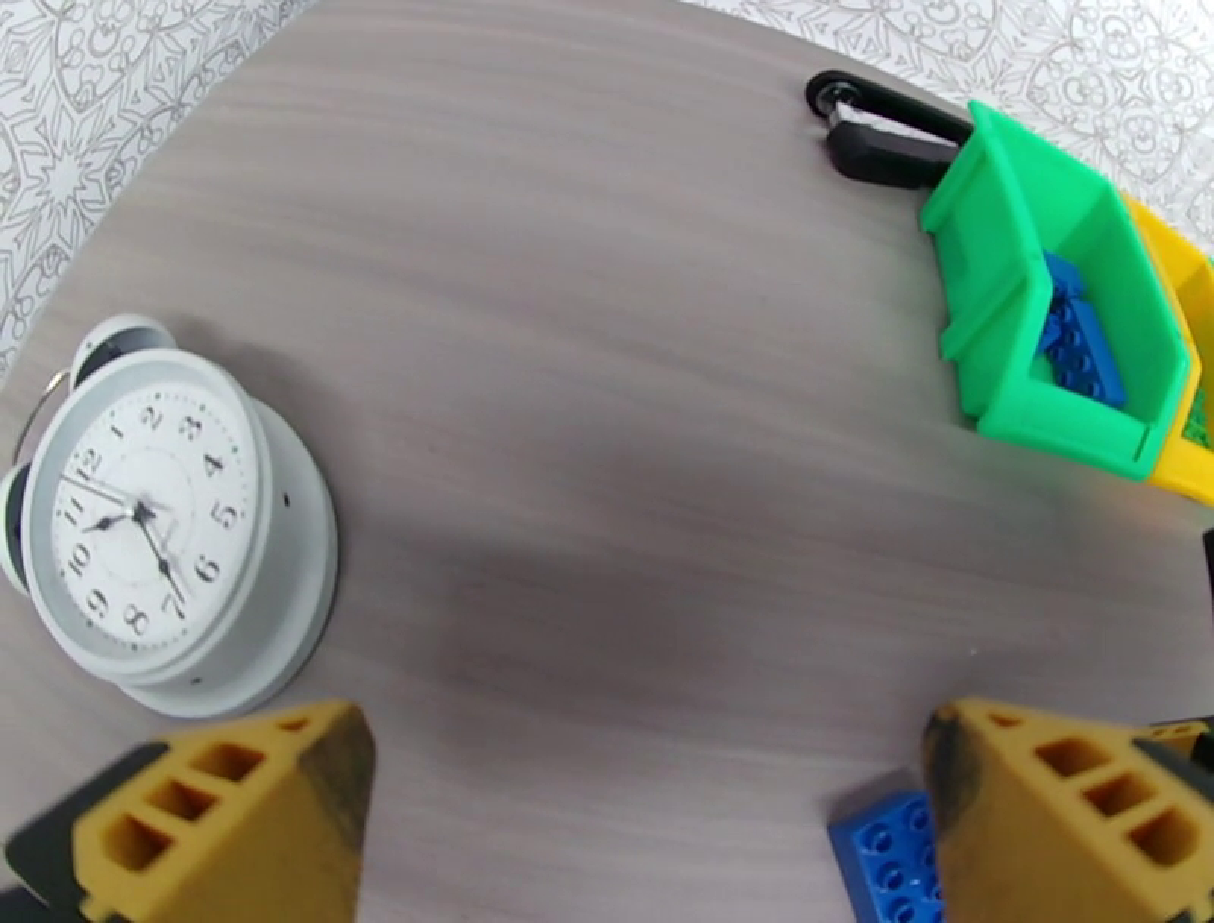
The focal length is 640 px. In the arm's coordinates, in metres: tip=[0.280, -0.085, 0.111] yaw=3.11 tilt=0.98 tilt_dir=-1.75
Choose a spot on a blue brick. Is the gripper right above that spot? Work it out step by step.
Blue brick: pixel (888, 858)
Where the gripper would land: (574, 750)
Error right in the image ≈ 0.099 m
Error up in the image ≈ -0.046 m
Image right, in the arm's axes = (cos(yaw), sin(yaw)) = (cos(3.11), sin(3.11)) = (-1.000, 0.032)
Image up, in the arm's axes = (-sin(yaw), cos(yaw)) = (-0.032, -1.000)
Move = error right × image right + error up × image up = 0.099 × (-1.000, 0.032) + (-0.046) × (-0.032, -1.000) = (-0.098, 0.049) m
Target = tip + move = (0.280, -0.085) + (-0.098, 0.049) = (0.182, -0.036) m
Distance to move = √((-0.098)² + 0.049²) = 0.110 m
Lined up (within 0.02 m)? 0.110 ≥ 0.02, so no
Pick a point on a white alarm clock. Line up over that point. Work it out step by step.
White alarm clock: pixel (152, 554)
Where the gripper would land: (574, 750)
Error right in the image ≈ -0.130 m
Error up in the image ≈ 0.036 m
Image right, in the arm's axes = (cos(yaw), sin(yaw)) = (cos(3.11), sin(3.11)) = (-1.000, 0.032)
Image up, in the arm's axes = (-sin(yaw), cos(yaw)) = (-0.032, -1.000)
Move = error right × image right + error up × image up = -0.130 × (-1.000, 0.032) + 0.036 × (-0.032, -1.000) = (0.129, -0.040) m
Target = tip + move = (0.280, -0.085) + (0.129, -0.040) = (0.409, -0.125) m
Distance to move = √(0.129² + (-0.040)²) = 0.135 m
Lined up to begin with (within 0.02 m)? 0.135 ≥ 0.02, so no
